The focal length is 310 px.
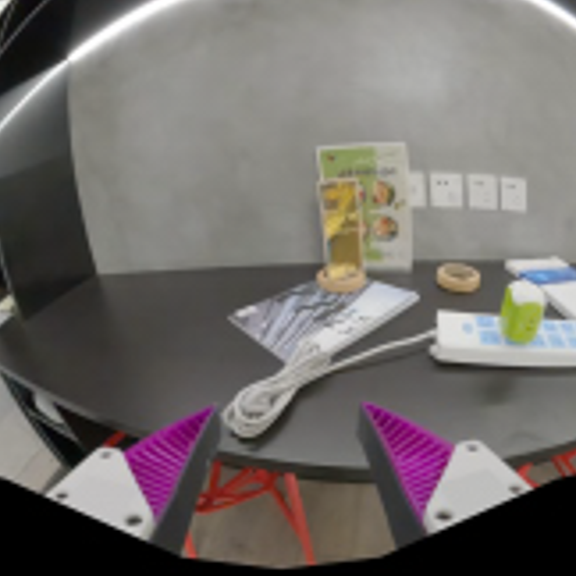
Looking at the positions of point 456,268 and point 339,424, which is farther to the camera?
point 456,268

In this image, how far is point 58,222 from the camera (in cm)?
87.9

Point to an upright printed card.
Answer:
(360, 218)

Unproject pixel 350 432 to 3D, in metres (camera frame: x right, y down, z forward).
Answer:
(0.070, 0.160, 0.316)

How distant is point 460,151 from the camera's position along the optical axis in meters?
0.628

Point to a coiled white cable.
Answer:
(318, 364)

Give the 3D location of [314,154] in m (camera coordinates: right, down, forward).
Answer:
(0.068, -0.334, 0.729)

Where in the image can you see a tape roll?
(456, 272)

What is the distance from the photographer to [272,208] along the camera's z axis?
809 millimetres

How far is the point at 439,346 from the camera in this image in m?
0.391

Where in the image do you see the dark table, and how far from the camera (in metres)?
(168, 346), 0.530 metres

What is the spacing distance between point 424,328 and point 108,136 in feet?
3.551

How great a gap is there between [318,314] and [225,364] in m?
0.194

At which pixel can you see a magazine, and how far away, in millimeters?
(325, 314), 560 millimeters

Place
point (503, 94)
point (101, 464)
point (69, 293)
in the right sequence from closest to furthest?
point (101, 464)
point (503, 94)
point (69, 293)

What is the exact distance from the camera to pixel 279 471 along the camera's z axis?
0.993 feet

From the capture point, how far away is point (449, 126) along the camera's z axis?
2.006ft

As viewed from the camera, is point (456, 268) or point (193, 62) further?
point (193, 62)

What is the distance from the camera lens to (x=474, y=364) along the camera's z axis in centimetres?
37.8

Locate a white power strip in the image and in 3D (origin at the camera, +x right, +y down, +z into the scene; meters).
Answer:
[538, 343], at (0.368, 0.081, 0.336)

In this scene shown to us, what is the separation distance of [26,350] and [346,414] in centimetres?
75.1

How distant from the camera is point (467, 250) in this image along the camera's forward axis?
72.0 cm

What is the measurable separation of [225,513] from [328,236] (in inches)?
48.90
